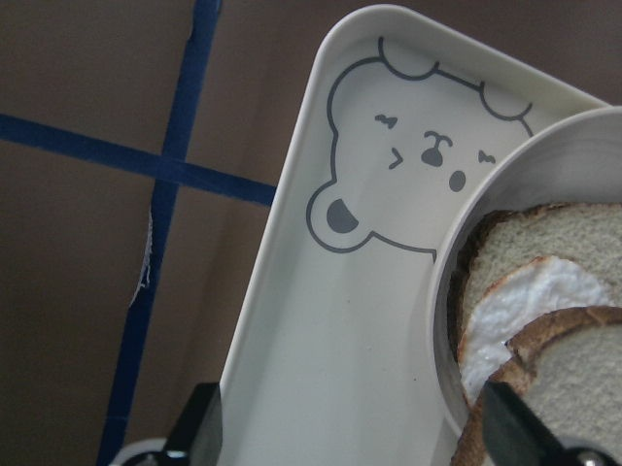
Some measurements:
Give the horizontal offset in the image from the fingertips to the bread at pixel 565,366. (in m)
Right by 0.094 m.
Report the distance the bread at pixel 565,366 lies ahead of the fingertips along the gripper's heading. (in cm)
2.9 cm.
